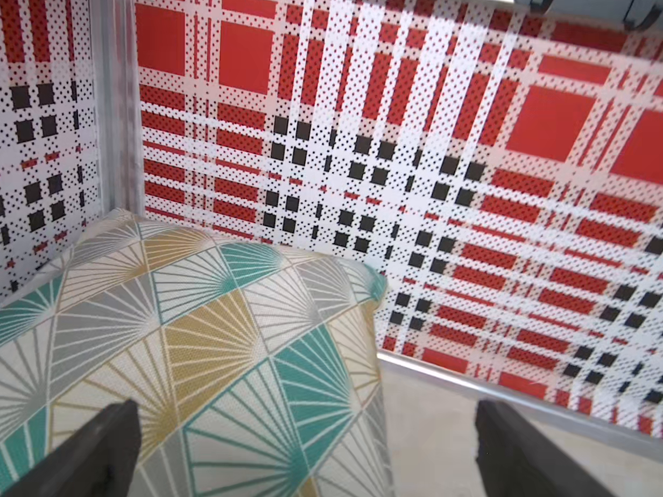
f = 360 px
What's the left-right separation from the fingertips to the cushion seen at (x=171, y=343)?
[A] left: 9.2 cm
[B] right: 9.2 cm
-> [A] left: 9.2 cm
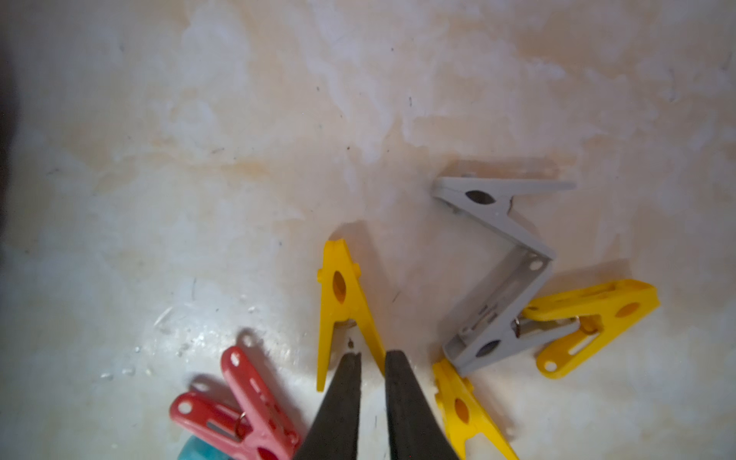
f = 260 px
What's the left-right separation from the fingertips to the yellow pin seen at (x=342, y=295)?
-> Left: 1.5 cm
